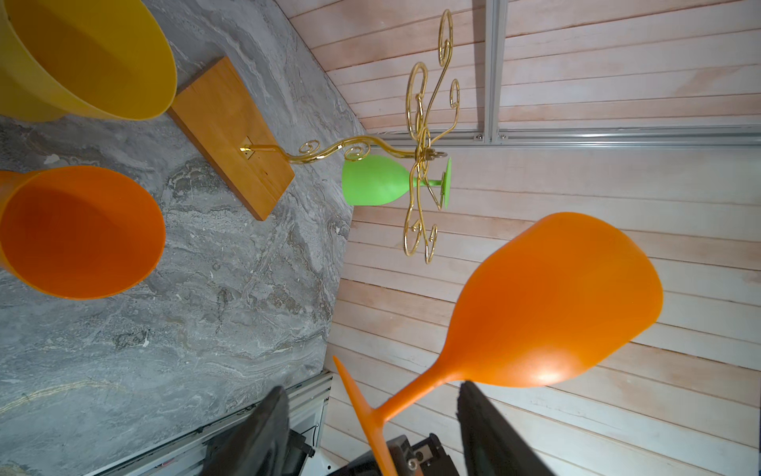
forward gap from the jaw tips along the gripper's axis to the orange cup at x=109, y=240	147 millimetres
lateral correction for the orange cup at x=109, y=240	222 millimetres to the left
